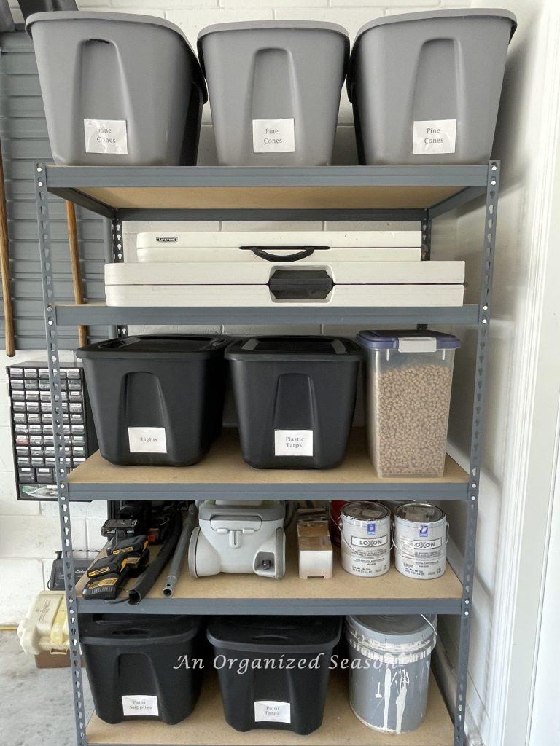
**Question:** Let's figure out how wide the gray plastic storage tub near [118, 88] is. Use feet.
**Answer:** 1.7 feet

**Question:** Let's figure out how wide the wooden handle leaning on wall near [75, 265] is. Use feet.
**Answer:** 0.1 feet

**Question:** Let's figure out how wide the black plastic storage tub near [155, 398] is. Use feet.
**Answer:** 1.4 feet

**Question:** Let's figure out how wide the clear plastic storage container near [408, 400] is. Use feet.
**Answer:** 0.9 feet

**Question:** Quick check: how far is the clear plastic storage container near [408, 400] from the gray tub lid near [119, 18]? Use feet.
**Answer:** 4.6 feet

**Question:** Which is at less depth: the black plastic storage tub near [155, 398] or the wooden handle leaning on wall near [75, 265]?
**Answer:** the black plastic storage tub

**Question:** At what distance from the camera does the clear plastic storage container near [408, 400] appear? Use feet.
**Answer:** 6.8 feet

